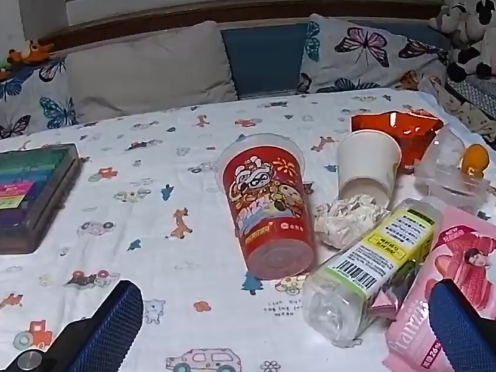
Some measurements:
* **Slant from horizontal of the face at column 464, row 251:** 37°
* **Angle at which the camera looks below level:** 32°
